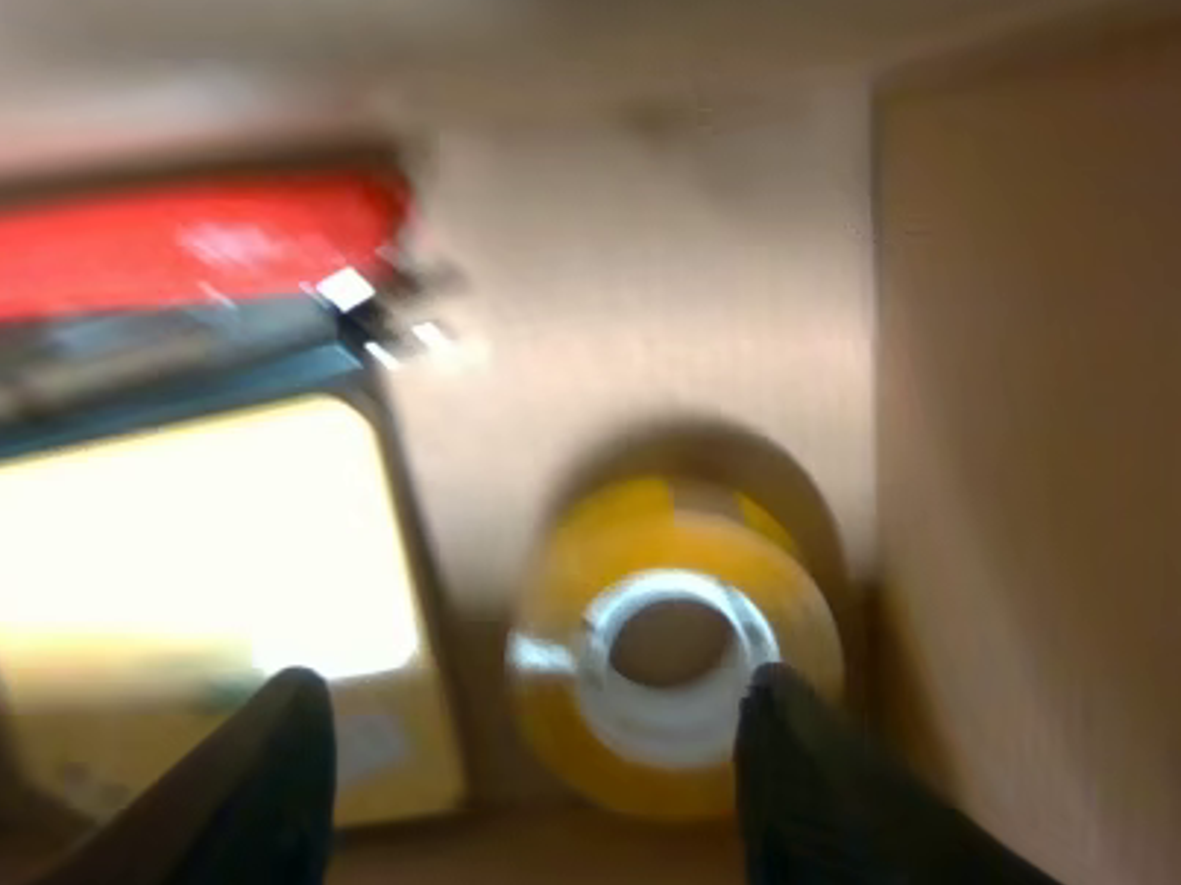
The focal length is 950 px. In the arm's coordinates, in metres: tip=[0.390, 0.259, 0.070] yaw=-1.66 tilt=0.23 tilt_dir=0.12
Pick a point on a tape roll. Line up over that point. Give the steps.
Tape roll: at (660, 543)
Going straight down, the gripper lands at: (547, 502)
Error right in the image ≈ 0.019 m
Error up in the image ≈ -0.002 m
Image right, in the arm's axes = (cos(yaw), sin(yaw)) = (cos(-1.66), sin(-1.66)) = (-0.089, -0.996)
Image up, in the arm's axes = (-sin(yaw), cos(yaw)) = (0.996, -0.089)
Move = error right × image right + error up × image up = 0.019 × (-0.089, -0.996) + (-0.002) × (0.996, -0.089) = (-0.004, -0.019) m
Goal = tip + move = (0.390, 0.259) + (-0.004, -0.019) = (0.386, 0.240) m
Distance to move = √((-0.004)² + (-0.019)²) = 0.019 m
Already lined up (within 0.02 m)? 0.019 < 0.02, so yes
